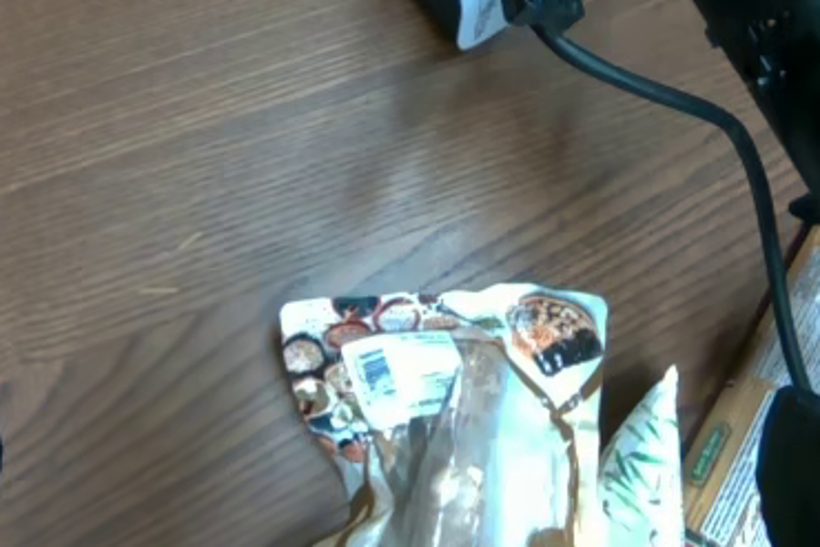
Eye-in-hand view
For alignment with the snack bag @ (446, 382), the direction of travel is right.
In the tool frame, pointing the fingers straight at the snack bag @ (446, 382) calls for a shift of 3 cm right and 15 cm down.
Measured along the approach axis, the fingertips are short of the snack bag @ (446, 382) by 17 cm.
